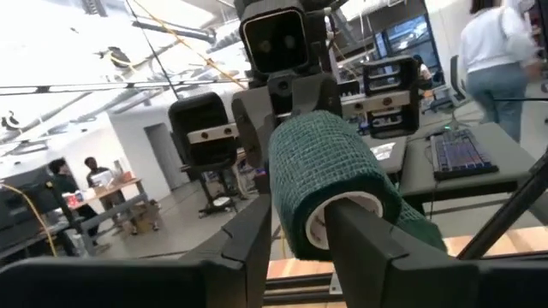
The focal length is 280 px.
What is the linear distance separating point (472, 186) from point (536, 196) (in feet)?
1.214

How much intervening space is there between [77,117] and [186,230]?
2.579 m

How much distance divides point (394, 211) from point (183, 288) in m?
0.087

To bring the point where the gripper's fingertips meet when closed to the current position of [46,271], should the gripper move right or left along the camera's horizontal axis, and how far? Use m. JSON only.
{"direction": "left", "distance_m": 0.040}

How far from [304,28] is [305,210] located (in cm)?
14.9

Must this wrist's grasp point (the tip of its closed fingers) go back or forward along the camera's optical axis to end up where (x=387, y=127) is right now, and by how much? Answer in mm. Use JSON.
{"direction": "forward", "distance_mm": 102}

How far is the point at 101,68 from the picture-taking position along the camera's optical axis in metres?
3.936

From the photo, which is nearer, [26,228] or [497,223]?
[497,223]

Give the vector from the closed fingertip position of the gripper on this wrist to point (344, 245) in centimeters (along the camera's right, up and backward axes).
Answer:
(1.2, -0.9, 2.1)

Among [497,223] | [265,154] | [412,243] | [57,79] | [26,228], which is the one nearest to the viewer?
[412,243]

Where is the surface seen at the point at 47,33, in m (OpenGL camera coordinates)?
(-2.393, 1.292, -2.873)

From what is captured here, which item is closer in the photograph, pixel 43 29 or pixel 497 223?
pixel 497 223

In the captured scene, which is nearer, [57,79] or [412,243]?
[412,243]

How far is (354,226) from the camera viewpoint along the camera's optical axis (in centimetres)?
7.9

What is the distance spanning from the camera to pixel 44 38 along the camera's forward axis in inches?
115.40

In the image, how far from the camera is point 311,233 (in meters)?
0.104

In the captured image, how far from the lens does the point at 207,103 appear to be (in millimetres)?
217

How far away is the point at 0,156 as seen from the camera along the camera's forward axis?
3699mm

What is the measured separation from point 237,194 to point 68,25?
3288 millimetres

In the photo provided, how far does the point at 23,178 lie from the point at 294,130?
284.6 centimetres

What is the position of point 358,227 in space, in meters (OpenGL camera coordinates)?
(0.023, -0.020, -0.077)

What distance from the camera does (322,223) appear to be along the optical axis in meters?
0.104

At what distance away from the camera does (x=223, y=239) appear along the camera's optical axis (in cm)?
6.7

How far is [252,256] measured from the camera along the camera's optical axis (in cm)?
6.7

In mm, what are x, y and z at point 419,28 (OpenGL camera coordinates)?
(2347, 2093, -4475)

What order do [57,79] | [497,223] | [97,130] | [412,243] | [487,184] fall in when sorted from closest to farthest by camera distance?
[412,243], [497,223], [487,184], [57,79], [97,130]

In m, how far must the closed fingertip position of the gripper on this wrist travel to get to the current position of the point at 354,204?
0.026
